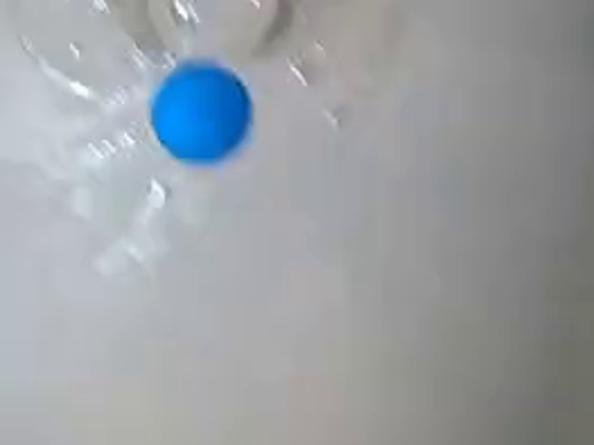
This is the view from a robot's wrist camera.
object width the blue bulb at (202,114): 3.3 cm
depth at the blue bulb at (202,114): 28.9 cm
